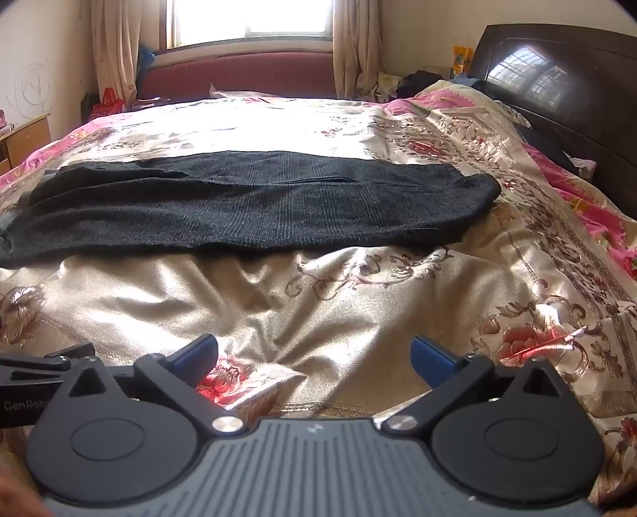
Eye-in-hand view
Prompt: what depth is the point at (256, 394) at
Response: 17.8 cm

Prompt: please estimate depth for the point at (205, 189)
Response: 39.1 cm

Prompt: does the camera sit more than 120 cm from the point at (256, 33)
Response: Yes

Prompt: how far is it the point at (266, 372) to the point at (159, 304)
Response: 11.4 cm

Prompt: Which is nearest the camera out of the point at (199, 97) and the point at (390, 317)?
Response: The point at (390, 317)

